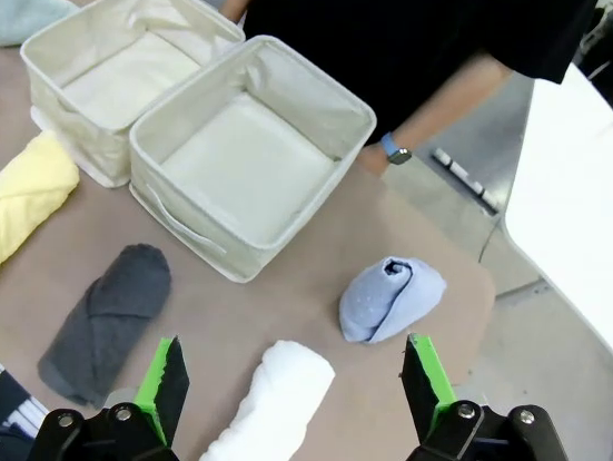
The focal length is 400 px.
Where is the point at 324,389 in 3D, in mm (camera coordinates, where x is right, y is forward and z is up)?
(22, 466, -193)

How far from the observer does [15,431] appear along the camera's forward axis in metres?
0.450

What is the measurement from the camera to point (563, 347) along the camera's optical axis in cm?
202.5

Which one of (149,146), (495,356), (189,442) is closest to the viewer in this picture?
(189,442)

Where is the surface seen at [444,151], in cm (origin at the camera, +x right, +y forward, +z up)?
(75.9, 209.8, 42.9)

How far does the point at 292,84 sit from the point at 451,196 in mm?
1668

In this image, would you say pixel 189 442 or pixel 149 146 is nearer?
pixel 189 442

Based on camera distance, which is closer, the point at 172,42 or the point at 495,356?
the point at 172,42

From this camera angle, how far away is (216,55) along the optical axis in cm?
60.5

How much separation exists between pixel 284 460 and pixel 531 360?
1993 mm

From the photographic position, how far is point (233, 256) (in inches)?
18.40

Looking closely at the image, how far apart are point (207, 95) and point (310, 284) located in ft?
1.015

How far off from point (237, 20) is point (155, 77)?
23.3 cm

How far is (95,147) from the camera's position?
1.530 feet

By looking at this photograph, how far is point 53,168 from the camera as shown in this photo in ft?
1.405

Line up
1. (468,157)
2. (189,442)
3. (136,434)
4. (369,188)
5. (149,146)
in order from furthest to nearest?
(468,157)
(369,188)
(149,146)
(189,442)
(136,434)

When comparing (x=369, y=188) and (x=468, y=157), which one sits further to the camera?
(x=468, y=157)

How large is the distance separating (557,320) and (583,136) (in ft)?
4.556

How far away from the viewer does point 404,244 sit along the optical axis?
0.663 meters

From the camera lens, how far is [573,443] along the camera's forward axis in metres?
1.800

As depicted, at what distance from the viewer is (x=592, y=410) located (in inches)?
76.62

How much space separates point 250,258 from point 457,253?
0.416 metres

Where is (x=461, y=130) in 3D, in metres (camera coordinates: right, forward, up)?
(0.842, 2.037, 0.538)
